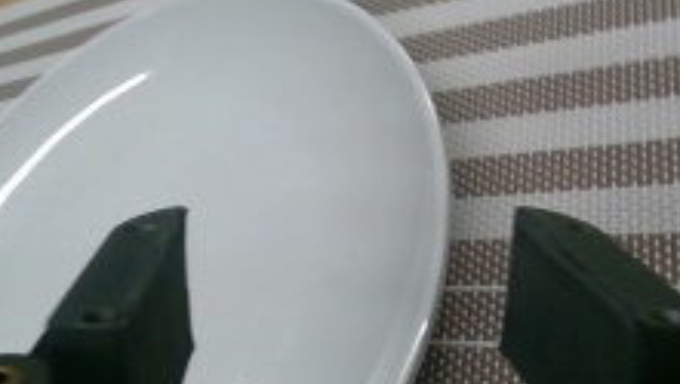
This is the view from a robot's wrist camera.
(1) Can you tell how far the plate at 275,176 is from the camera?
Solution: 19.4 cm.
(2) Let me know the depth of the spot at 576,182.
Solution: 15.3 cm.
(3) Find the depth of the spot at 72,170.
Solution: 23.3 cm.
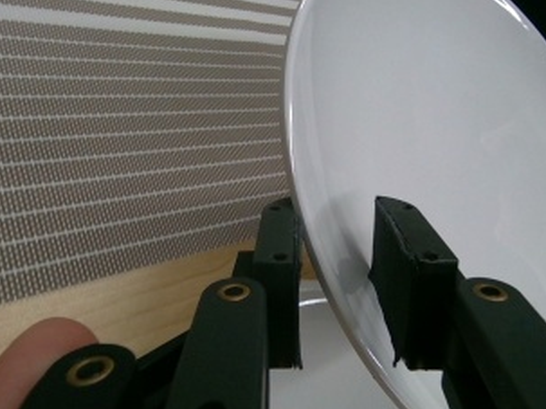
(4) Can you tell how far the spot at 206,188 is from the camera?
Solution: 23.1 cm.
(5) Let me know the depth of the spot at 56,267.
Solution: 18.0 cm.
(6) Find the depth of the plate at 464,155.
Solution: 16.9 cm.
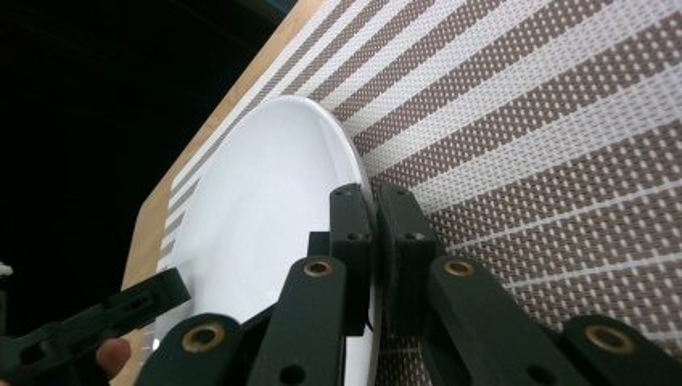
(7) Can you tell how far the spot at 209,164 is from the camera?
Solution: 22.3 cm.
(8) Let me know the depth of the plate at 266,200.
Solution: 18.9 cm.
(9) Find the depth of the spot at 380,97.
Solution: 14.1 cm.
